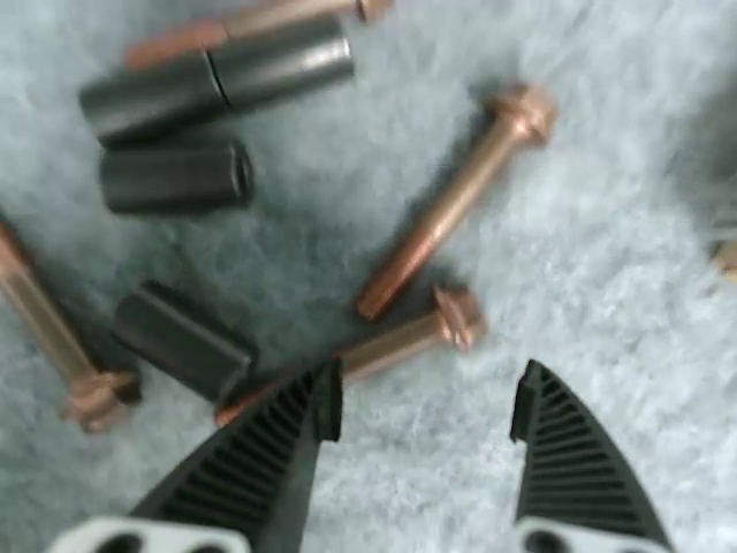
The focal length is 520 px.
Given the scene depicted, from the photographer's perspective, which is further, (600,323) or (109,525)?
(600,323)

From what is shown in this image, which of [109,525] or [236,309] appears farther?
[236,309]

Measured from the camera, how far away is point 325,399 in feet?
0.35

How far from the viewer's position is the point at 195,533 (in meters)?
0.07

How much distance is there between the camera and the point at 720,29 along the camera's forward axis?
0.476ft

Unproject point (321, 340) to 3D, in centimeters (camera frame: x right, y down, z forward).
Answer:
(-1.6, 1.7, 13.9)

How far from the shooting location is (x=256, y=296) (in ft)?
0.46

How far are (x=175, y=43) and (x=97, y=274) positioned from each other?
64 millimetres

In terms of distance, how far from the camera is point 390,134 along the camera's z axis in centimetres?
14.2

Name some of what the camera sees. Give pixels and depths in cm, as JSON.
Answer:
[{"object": "loose bolts", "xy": [446, 206], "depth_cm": 13.2}]

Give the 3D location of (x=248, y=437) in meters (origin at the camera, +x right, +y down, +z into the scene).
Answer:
(-0.024, 0.029, 0.093)

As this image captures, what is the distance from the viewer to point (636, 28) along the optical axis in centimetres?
14.4

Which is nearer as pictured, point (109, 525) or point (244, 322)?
point (109, 525)

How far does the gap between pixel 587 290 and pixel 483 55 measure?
0.07m

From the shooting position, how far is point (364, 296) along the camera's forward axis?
0.14 m

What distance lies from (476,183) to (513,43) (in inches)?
1.72

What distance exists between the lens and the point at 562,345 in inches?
5.47

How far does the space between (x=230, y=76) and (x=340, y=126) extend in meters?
0.03
